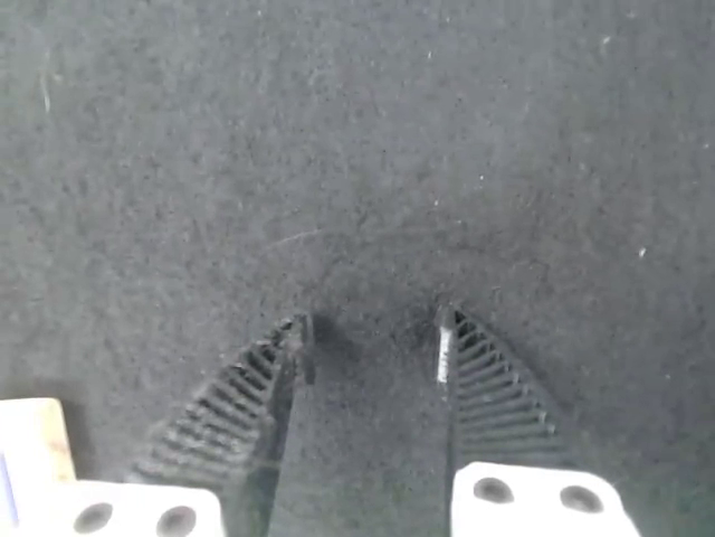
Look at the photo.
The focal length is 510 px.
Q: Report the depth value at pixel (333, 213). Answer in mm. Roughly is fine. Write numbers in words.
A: one hundred eighteen millimetres
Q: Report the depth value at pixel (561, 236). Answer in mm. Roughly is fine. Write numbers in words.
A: one hundred eighteen millimetres
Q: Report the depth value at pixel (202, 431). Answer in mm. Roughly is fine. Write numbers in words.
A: eighty-seven millimetres
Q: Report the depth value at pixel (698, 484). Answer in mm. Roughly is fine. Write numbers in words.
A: one hundred twenty-five millimetres
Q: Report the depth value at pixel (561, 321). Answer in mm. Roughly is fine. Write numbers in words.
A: one hundred twenty millimetres
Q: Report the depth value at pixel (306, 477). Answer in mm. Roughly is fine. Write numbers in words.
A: one hundred twenty-seven millimetres
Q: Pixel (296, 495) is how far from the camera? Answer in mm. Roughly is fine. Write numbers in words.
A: one hundred twenty-eight millimetres
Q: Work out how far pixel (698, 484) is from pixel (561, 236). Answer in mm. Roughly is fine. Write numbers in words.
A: seventy-two millimetres
